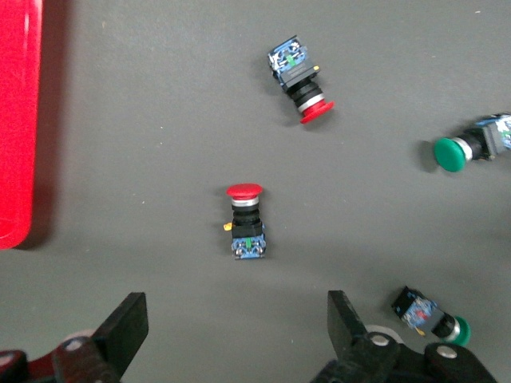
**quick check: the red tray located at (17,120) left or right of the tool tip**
To line up with the red tray located at (17,120), the gripper must shift left.

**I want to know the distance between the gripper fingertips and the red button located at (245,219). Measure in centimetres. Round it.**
The red button located at (245,219) lies roughly 16 cm from the fingertips.

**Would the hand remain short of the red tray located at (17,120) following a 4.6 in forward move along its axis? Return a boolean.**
True

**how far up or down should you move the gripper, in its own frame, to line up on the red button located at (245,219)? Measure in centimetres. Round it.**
The up/down offset of the red button located at (245,219) from the tool axis, in the gripper's frame, is 2 cm up.

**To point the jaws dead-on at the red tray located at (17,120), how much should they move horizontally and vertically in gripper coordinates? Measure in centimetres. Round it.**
The in-plane displacement from the gripper axis to the red tray located at (17,120) amounts to 25 cm left and 13 cm up.

